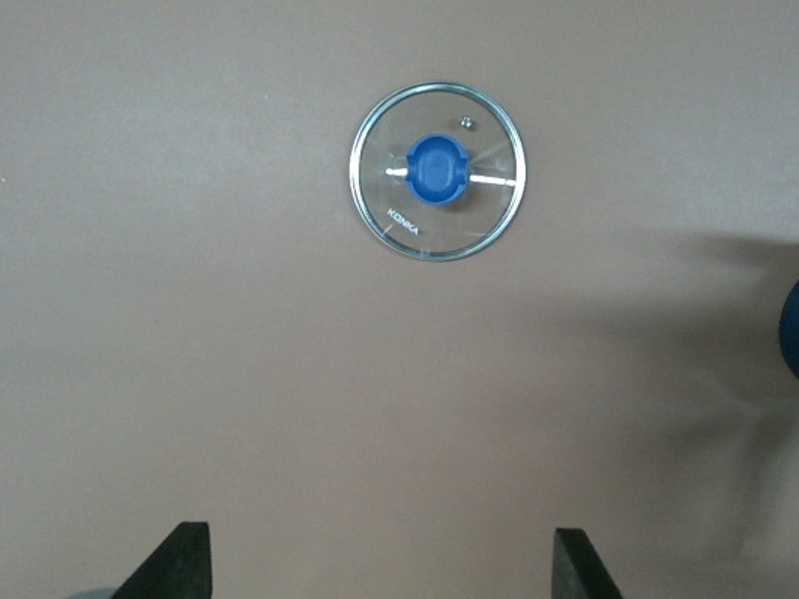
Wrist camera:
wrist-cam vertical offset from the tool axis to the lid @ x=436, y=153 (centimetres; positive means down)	-19.8
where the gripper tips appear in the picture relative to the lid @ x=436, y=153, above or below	below
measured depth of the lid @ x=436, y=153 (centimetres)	52.2
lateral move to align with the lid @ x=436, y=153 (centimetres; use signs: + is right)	+2.5
